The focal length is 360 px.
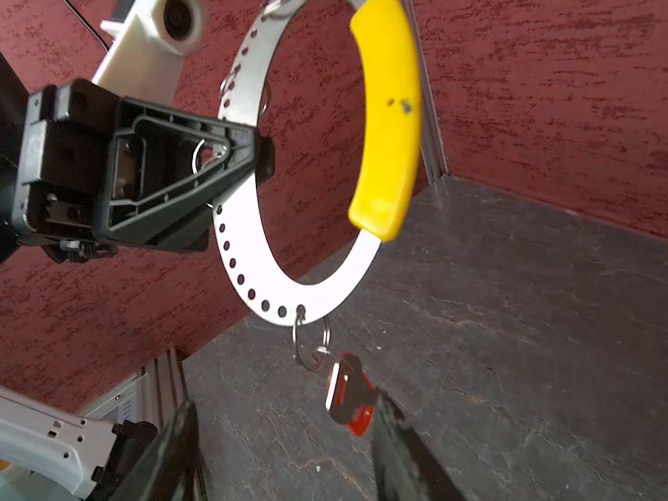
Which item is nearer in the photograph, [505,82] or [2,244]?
[2,244]

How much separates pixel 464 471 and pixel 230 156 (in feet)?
1.42

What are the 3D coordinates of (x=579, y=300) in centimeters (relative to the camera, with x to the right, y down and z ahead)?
(32.6, 5.9, 54.9)

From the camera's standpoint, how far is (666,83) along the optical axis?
479 millimetres

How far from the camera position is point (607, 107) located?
0.55 meters

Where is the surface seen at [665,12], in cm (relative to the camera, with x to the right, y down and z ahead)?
(36.4, -25.0, 43.8)

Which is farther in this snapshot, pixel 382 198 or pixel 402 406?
pixel 402 406

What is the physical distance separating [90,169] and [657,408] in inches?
21.82

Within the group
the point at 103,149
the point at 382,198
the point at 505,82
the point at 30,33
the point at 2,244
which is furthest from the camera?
the point at 505,82

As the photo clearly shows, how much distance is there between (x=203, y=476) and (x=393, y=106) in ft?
1.87

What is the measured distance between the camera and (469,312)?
58.6 centimetres

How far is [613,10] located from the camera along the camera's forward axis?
1.542 feet

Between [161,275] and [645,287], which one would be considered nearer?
[645,287]

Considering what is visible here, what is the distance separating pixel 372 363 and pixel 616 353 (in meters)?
0.29

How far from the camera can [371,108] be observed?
0.12m

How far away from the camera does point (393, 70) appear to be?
0.12 meters

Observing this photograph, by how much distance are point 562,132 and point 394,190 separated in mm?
635

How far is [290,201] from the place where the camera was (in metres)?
0.76

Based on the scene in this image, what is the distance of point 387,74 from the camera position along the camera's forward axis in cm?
11.6

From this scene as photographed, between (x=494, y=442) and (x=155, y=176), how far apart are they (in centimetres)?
45.4

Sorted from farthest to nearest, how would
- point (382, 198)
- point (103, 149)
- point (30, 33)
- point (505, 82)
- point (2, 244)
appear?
1. point (505, 82)
2. point (30, 33)
3. point (2, 244)
4. point (103, 149)
5. point (382, 198)

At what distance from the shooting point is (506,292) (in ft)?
1.95

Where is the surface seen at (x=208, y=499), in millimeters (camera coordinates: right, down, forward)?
(-174, 315, 493)
